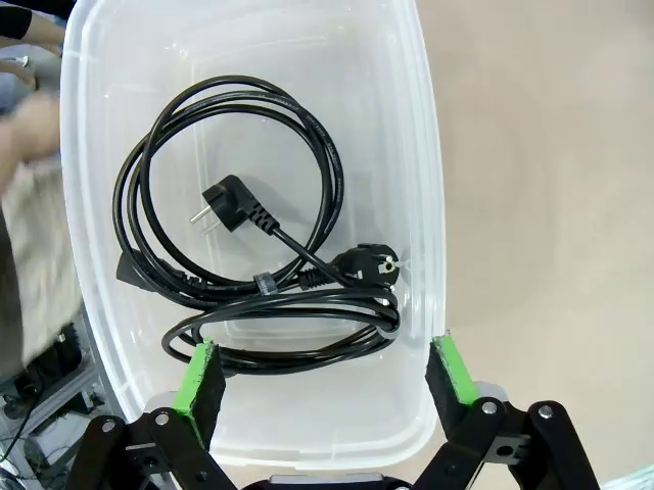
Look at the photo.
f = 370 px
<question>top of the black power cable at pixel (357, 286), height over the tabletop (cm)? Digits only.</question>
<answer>9.7</answer>
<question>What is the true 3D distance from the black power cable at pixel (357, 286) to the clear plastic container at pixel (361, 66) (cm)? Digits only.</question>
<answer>16.3</answer>
